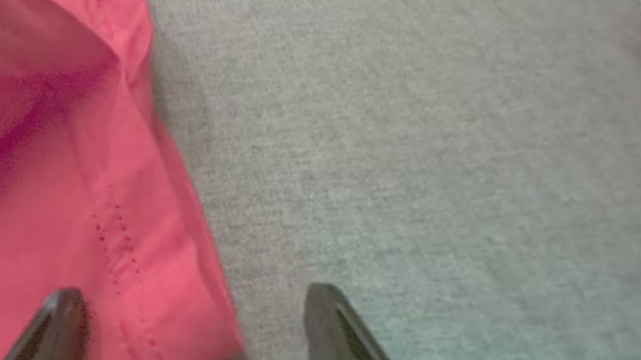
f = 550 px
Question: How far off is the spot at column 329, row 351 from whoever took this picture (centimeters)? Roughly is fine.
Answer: 9

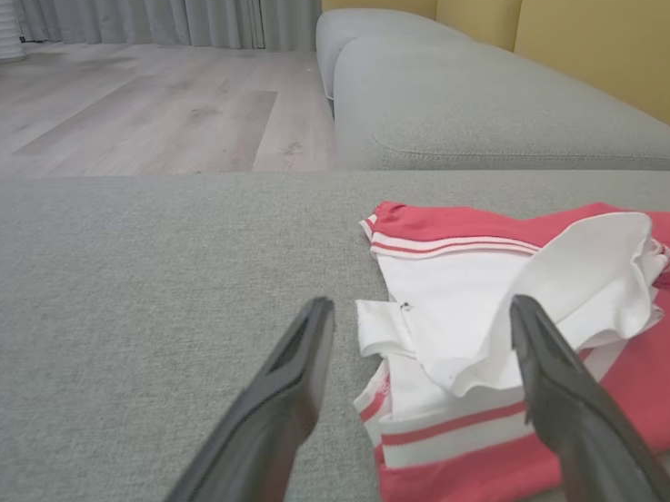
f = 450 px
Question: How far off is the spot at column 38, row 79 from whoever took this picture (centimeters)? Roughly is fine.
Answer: 241

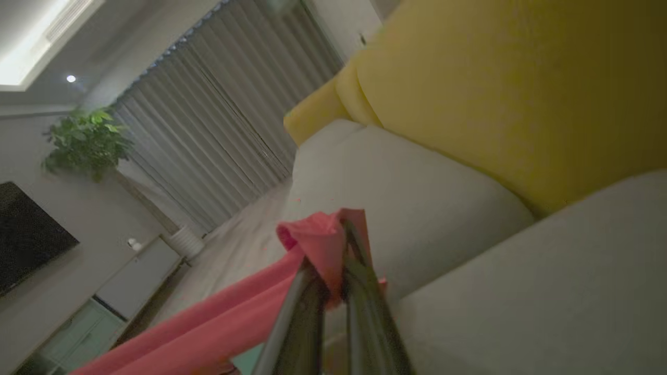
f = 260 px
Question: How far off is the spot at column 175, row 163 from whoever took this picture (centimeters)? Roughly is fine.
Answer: 341

